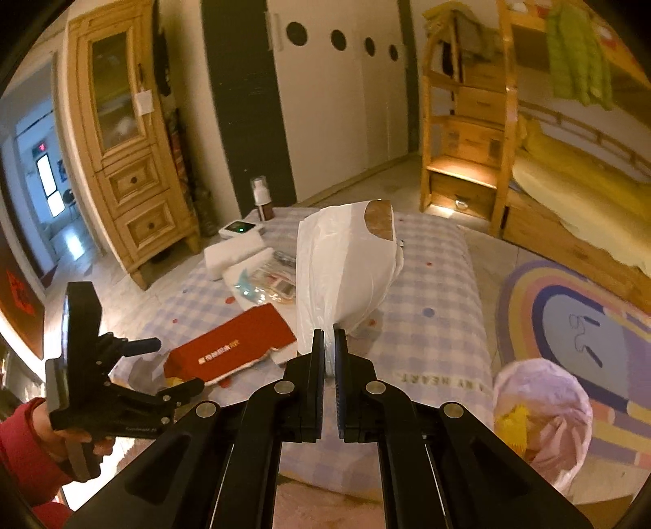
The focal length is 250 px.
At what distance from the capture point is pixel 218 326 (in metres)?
0.28

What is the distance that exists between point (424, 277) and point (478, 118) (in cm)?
176.8

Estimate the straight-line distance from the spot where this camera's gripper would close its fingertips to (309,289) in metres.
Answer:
0.03

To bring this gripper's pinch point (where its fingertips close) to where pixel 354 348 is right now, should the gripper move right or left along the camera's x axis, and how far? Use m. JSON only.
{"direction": "right", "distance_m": 0.025}

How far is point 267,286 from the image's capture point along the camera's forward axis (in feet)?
1.05

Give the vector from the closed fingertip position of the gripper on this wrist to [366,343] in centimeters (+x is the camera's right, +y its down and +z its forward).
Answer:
(3.9, 3.3, 12.7)

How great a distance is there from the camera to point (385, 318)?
280 millimetres

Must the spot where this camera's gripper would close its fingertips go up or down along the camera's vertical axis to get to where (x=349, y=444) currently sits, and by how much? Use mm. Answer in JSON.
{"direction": "down", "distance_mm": 103}

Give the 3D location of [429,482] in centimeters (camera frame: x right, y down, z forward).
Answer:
(2.3, 4.7, 4.0)

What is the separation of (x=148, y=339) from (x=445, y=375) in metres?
0.34

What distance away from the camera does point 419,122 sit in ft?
7.25

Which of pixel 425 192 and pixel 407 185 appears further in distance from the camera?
pixel 407 185

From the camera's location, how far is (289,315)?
0.980ft

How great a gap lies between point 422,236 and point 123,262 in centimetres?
126.3

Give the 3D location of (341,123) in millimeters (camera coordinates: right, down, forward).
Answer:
(82, -1021, 1448)

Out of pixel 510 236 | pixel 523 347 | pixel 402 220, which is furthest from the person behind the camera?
pixel 510 236

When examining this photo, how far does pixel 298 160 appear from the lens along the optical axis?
1.33 meters

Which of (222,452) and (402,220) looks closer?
(222,452)

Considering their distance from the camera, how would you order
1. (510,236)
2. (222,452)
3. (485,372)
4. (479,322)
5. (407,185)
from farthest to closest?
(407,185) > (510,236) > (479,322) > (485,372) > (222,452)

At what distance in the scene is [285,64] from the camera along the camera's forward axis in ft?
3.11

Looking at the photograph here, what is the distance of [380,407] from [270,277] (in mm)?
282

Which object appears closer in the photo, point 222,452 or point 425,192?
point 222,452

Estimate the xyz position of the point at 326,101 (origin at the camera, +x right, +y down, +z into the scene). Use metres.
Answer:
(-0.011, -1.084, 1.270)

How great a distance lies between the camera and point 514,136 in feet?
2.52

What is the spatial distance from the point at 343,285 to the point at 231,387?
0.18 meters

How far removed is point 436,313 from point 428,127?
3.901 feet

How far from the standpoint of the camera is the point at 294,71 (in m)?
1.01
